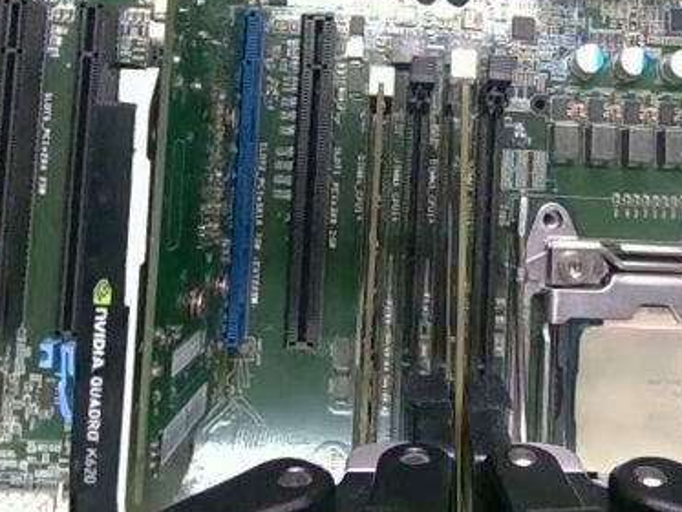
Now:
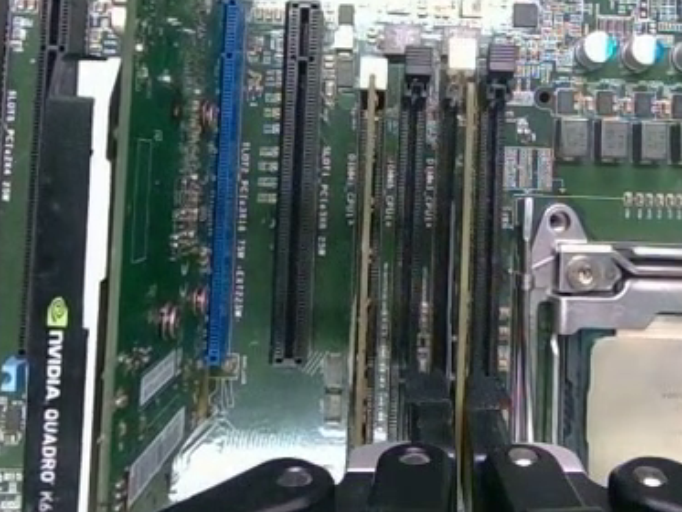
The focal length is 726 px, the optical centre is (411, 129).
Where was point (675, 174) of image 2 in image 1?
[660, 177]
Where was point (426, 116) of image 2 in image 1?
[430, 120]
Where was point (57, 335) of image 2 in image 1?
[102, 312]
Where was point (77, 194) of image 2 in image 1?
[120, 188]
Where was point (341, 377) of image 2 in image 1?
[348, 360]
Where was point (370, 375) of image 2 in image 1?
[375, 359]
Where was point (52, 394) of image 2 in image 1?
[97, 363]
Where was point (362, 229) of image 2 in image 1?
[370, 224]
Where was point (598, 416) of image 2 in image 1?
[586, 399]
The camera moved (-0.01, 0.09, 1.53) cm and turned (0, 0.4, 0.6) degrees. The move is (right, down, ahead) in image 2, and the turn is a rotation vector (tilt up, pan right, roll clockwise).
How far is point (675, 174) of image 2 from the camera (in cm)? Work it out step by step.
Match in image 1: (660, 177)
Lens distortion: small
Corrected for the turn = (660, 177) rotated by (0, -0.4, -0.6) degrees = (655, 174)
Shift in x = 655 - 675 = -20 px
Pixels from centre = 655 - 411 = 244 px
Depth = (focal length × move right - pixels from centre × move ahead) / shift = (726 × (-0.01) - 244 × 1.53) / (-20) = (-7.26 - 373.32) / (-20) = -380.58 / (-20) = 19.0 cm
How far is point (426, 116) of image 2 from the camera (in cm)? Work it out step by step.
Match in image 1: (430, 120)
Lens distortion: small
Corrected for the turn = (430, 120) rotated by (0, -0.4, -0.6) degrees = (425, 120)
Shift in y = 120 - 116 = 4 px, too small to triangulate
Estimated depth ≈ 18.5 cm
